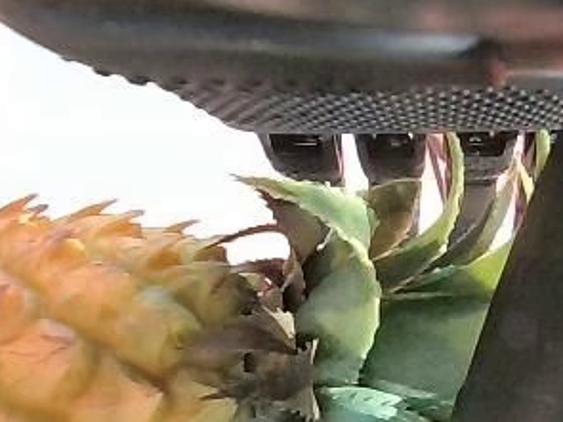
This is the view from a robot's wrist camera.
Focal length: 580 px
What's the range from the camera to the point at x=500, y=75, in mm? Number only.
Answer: 65
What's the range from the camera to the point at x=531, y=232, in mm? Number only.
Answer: 60
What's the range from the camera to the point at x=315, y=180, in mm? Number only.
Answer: 117
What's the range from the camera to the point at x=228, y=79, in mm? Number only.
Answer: 74
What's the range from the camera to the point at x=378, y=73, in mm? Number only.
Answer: 69
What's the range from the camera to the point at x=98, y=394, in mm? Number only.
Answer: 112
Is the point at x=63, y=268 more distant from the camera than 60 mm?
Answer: yes
